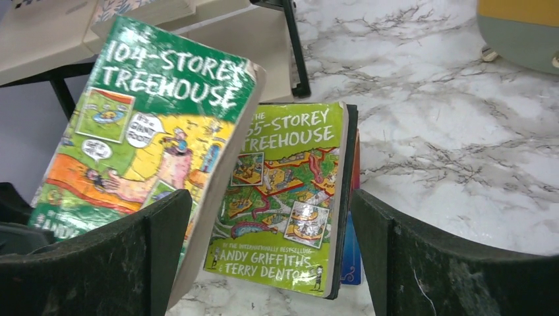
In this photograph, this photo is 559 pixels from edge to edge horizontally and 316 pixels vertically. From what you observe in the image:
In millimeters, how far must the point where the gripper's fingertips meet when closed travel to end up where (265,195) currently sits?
157

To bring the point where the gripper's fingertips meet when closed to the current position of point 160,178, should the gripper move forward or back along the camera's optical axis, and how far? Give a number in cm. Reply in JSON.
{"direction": "forward", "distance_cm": 6.0}

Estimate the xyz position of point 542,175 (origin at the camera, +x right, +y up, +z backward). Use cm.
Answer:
(33.2, -2.0, -35.9)

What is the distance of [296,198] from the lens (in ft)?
0.960

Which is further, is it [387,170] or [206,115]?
[387,170]

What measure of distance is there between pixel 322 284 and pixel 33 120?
78.0 centimetres

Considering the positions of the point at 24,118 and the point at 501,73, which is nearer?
the point at 501,73

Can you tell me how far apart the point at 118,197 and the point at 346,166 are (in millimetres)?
209

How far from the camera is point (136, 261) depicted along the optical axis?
0.092 m

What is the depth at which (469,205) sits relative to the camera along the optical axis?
0.373 metres

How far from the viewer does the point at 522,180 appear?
1.194ft

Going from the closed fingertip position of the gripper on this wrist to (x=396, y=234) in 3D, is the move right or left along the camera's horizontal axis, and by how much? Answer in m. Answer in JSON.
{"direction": "right", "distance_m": 0.044}

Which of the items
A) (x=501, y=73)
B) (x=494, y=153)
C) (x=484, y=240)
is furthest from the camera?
(x=501, y=73)

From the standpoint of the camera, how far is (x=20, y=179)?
655 mm

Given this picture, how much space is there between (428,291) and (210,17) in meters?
0.347

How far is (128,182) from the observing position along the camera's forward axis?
21.1 cm

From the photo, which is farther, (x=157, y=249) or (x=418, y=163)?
(x=418, y=163)

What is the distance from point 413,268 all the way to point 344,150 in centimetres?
22.5

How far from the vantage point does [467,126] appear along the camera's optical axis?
0.409 m

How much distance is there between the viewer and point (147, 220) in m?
0.100

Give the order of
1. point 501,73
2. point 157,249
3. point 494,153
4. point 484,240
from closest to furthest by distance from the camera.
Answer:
point 157,249 < point 484,240 < point 494,153 < point 501,73

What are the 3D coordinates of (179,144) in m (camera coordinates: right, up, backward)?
(-0.076, 0.011, -0.211)

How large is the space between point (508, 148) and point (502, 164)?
0.084ft

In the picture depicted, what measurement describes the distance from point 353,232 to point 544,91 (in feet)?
1.101

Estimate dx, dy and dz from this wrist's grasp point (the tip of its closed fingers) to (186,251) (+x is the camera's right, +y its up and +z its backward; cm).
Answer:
(-5.9, -4.5, -5.0)

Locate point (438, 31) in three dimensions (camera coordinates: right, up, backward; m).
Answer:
(0.265, 0.219, -0.480)

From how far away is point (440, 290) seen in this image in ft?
0.221
